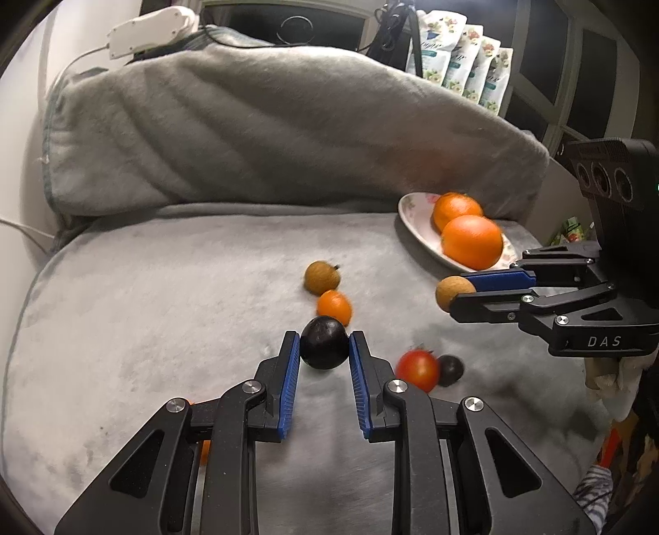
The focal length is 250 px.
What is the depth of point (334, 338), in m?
0.114
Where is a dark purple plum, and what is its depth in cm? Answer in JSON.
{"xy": [324, 350], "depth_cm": 11.2}
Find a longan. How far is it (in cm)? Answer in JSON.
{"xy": [451, 290], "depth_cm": 14.2}
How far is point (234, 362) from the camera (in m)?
0.154
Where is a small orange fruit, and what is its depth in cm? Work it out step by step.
Position in the image: (335, 307)
Endpoints: (318, 299), (352, 313)
Span in the image = √((352 - 318)² + (313 - 299)²) = 37 px
Actual span ≈ 2.8 cm
Distance = focal length × actual span / span in the image = 250 × 2.8 / 37 = 18.9 cm
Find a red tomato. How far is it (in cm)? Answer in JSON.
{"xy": [418, 369], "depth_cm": 14.7}
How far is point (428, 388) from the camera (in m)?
0.145
